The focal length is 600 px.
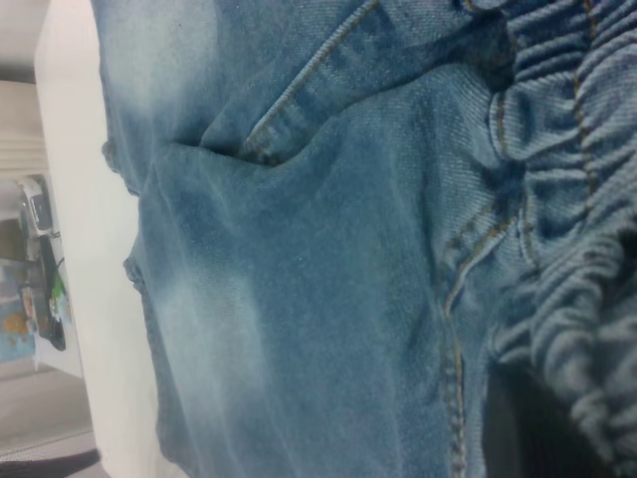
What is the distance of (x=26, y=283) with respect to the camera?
2.067 meters

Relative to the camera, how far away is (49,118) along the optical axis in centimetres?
79.4

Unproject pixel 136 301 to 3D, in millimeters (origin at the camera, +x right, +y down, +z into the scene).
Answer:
(-165, 53, 569)

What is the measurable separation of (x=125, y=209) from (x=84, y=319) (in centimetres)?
30.3

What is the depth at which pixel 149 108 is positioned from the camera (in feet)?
1.372

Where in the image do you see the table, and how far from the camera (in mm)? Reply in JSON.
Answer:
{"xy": [95, 259], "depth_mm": 688}

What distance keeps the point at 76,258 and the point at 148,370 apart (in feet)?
0.898

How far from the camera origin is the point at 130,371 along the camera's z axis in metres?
0.633

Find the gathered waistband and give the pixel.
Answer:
(577, 200)

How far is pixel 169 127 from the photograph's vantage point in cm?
39.6

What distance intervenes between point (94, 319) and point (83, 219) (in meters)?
0.126

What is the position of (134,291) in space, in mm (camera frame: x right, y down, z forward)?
(-167, 43, 568)

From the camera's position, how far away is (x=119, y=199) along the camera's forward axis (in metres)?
0.565

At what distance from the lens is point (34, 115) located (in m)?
0.900

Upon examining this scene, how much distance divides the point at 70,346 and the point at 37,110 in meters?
0.821

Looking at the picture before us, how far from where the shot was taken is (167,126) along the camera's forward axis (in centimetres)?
39.9
